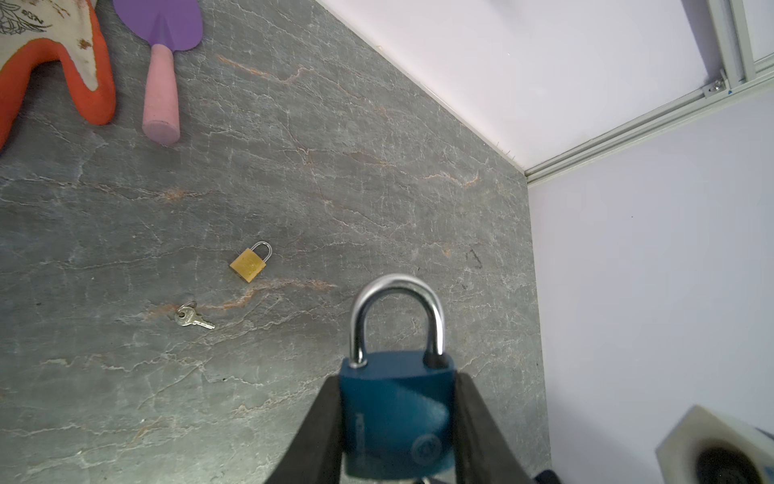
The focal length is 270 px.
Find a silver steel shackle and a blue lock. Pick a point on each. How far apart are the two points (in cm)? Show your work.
Silver steel shackle: at (393, 283), depth: about 8.8 cm
Blue lock: at (396, 387), depth: about 8.0 cm
Gap across the image: about 2.7 cm
Depth gap = 8.8 - 8.0 = 0.8 cm
Straight-line distance = sqrt(gap across the image^2 + depth gap^2) = sqrt(2.7^2 + 0.8^2) = 2.8 cm
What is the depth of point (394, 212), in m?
0.427
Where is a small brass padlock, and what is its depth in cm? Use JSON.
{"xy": [248, 264], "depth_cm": 27.5}
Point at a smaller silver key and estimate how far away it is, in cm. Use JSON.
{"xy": [189, 318], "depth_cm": 24.4}
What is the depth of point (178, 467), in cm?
22.0
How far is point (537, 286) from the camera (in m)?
0.659
